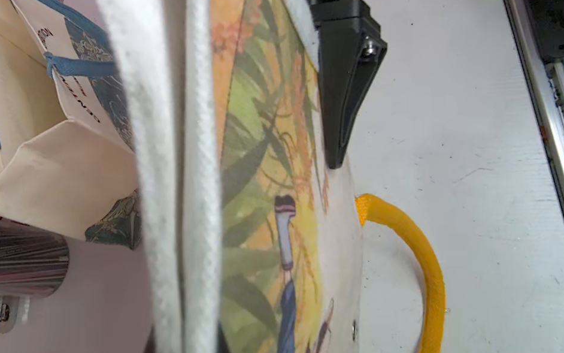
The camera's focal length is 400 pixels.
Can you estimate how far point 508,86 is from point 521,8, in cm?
Roughly 8.5 cm.
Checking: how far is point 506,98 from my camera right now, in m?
Roughly 0.478 m.
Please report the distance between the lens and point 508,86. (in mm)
Roughly 480 mm.
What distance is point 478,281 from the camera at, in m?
Roughly 0.447 m.
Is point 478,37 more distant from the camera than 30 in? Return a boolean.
False
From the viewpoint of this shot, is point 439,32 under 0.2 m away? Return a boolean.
False
